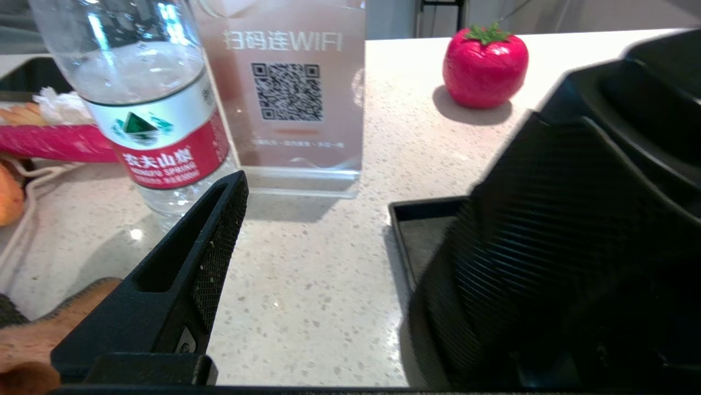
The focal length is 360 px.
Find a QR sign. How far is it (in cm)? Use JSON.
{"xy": [288, 81], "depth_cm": 23.9}
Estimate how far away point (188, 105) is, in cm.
18.2
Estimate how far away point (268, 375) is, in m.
0.198
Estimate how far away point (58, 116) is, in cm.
31.6
